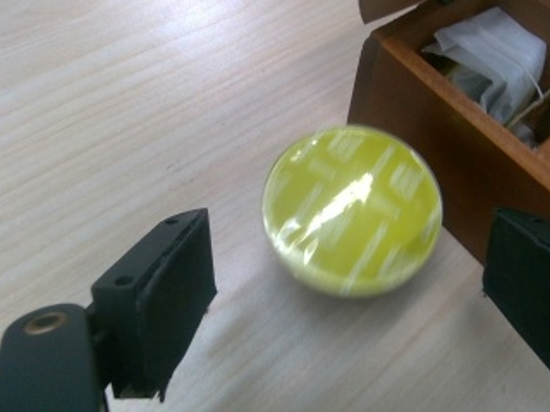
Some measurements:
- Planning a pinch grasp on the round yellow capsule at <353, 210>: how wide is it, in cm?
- About 5.3 centimetres
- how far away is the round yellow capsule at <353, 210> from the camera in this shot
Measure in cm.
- About 10.8 centimetres
